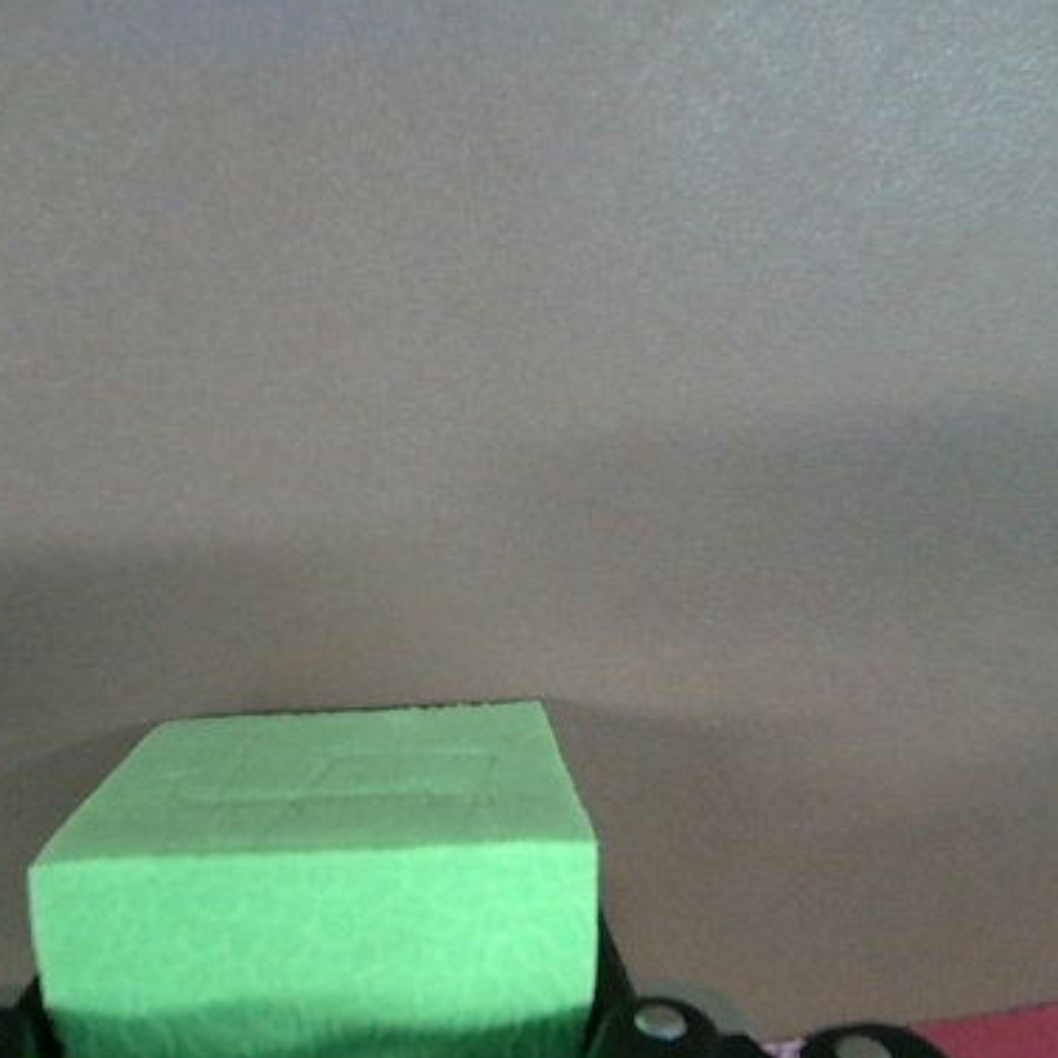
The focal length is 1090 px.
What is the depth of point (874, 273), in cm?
16.5
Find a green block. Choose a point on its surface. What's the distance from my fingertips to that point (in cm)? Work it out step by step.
Where the fingertips would meet: at (347, 913), depth ≈ 16.4 cm
Green block: at (315, 927), depth ≈ 11.2 cm
Ahead = object depth - fingertip depth = 11.2 - 16.4 = -5.2 cm
Right of the fingertips ≈ 0.0 cm
Down from the fingertips ≈ -1.7 cm
Distance = √(ahead² + right² + down²) = √((-5.2)² + 0.0² + (-1.7)²) = 5.5 cm
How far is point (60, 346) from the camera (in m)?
0.171
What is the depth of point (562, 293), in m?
0.167
